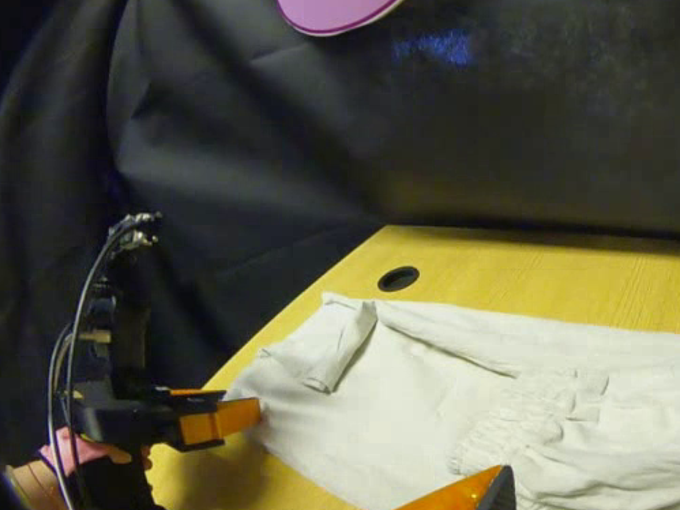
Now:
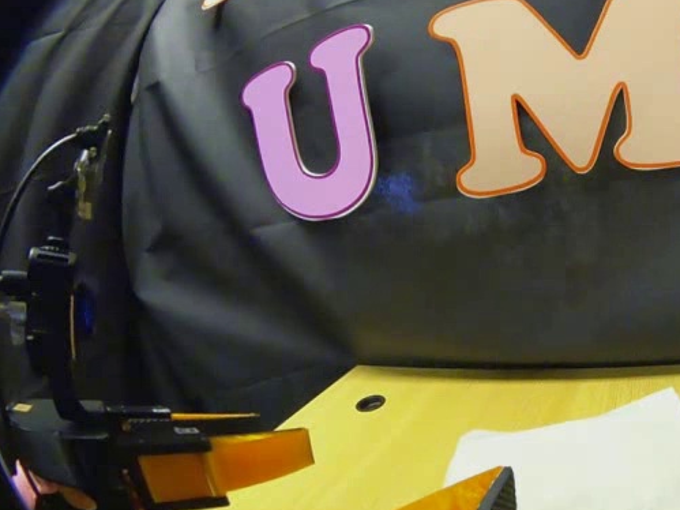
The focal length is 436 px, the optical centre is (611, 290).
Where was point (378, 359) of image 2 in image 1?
[414, 217]
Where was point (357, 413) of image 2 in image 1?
[380, 293]
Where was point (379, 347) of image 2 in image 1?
[416, 199]
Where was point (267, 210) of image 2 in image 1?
[273, 34]
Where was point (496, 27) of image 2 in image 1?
out of view
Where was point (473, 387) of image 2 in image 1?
[544, 261]
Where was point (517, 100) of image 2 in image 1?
out of view
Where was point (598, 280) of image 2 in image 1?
out of view
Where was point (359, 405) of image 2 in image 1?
[383, 281]
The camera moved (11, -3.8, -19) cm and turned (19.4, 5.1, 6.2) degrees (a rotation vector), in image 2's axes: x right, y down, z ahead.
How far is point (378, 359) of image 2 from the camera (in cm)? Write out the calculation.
Same point in image 1: (414, 217)
Lens distortion: too large to triangulate
Depth by eye ≈ 77.7 cm
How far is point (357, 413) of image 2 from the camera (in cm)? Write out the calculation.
Same point in image 1: (380, 293)
Lens distortion: too large to triangulate
Depth by eye ≈ 63.3 cm
